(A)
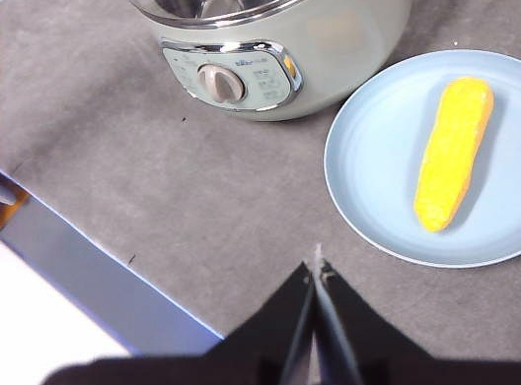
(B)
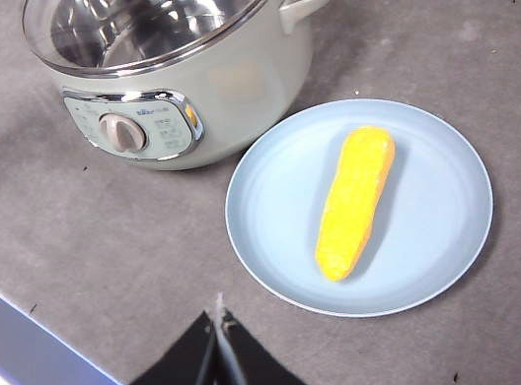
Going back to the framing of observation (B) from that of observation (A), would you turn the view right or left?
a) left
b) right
b
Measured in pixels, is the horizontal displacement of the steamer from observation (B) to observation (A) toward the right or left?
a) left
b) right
b
